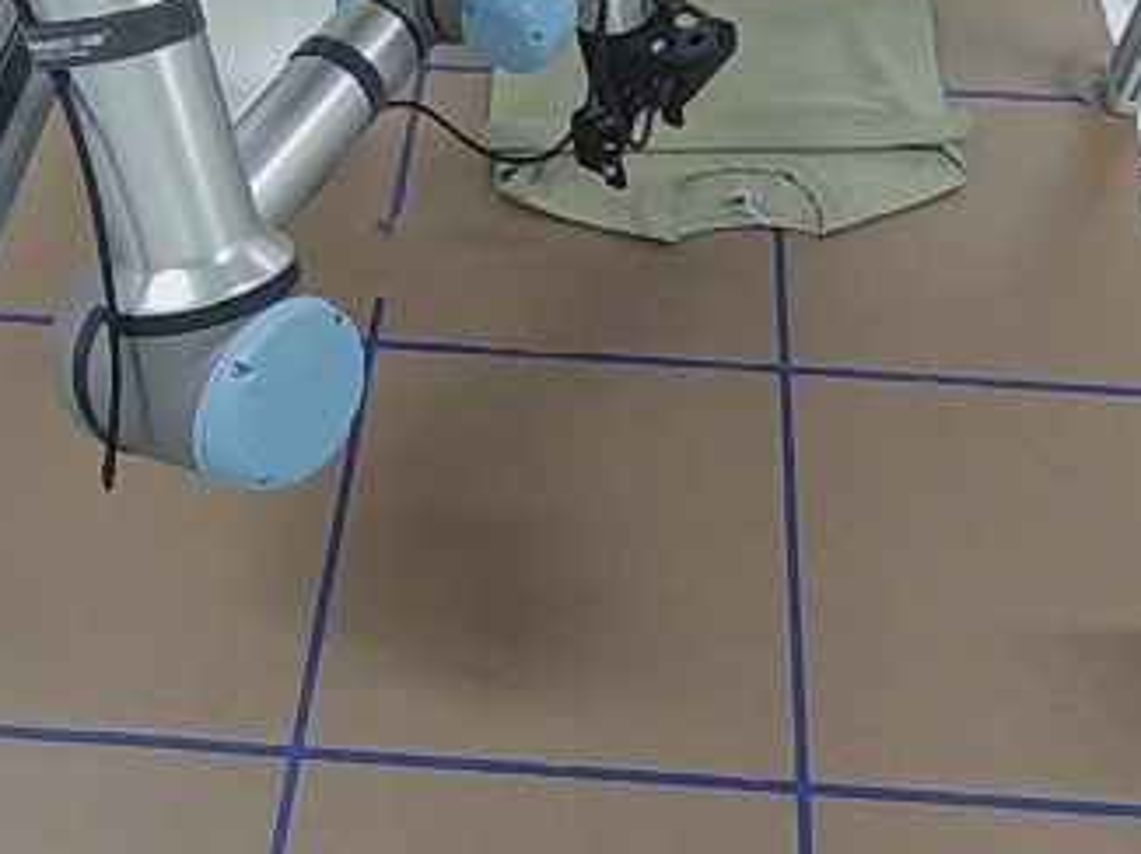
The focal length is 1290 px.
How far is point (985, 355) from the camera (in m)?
1.25
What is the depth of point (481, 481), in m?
1.16
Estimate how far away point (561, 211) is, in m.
1.35
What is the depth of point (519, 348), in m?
1.25
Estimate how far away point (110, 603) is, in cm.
109.2
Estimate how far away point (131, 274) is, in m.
0.72
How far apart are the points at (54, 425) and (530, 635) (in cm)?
48.9
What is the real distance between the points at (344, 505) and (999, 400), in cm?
61.6
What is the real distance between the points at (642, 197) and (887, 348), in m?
0.30
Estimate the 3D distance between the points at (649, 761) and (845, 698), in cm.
17.0
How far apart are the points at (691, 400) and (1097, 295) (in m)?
0.43
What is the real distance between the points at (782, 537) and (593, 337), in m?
0.27
